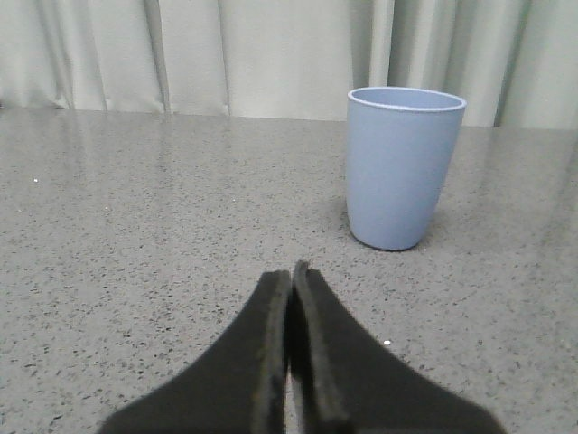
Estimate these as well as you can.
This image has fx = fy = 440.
how far the surface at [447, 316] from the surface at [389, 265]
Give it in millimeters. Return JSON.
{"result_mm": 57}
which is deeper the surface at [389, 265] or the surface at [80, 394]
Return JSON.
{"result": "surface at [389, 265]"}
What's the as-the-crow-flies distance from the surface at [80, 394] to the surface at [374, 409]? Give it in millimeters. Return JSON.
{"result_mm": 176}
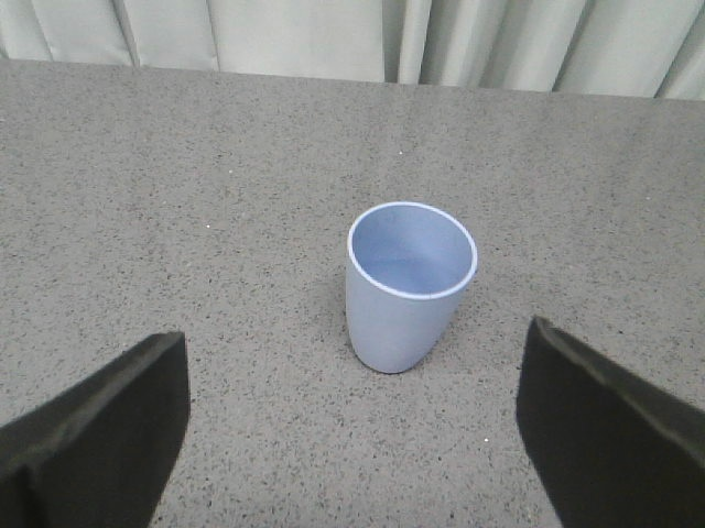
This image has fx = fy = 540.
how far the surface at [364, 130] from the surface at [17, 263]
Give it in millimeters. Return JSON.
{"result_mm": 340}
which is deeper the surface at [541, 356] or the surface at [486, 448]
Return JSON.
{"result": "surface at [486, 448]"}
What's the as-the-crow-flies distance from the surface at [329, 265] to the surface at [306, 322]? Give it in millimeters. Return JSON.
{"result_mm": 60}
